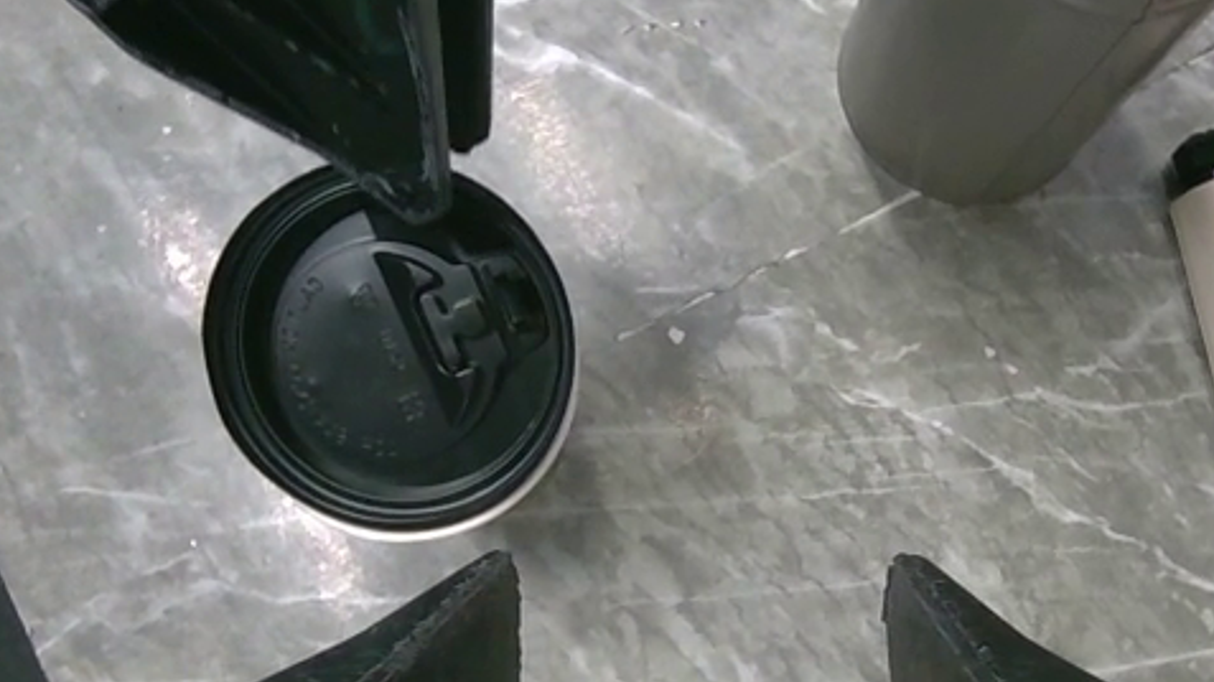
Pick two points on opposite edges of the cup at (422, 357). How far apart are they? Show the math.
True size ≈ 9.1 cm
Edges: (205, 342), (575, 369)
Size in pixels = sqrt((575 - 205)^2 + (369 - 342)^2) = 371 px
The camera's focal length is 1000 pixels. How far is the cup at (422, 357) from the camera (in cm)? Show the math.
Depth = focal length * true size / size in pixels = 1000 * 9.1 / 371 = 24.5 cm
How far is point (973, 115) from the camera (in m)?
0.336
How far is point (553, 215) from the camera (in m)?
0.385
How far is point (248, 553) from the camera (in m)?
0.360
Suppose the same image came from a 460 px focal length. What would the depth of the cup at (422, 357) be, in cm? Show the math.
Depth = focal length * true size / size in pixels = 460 * 9.1 / 371 = 11.3 cm
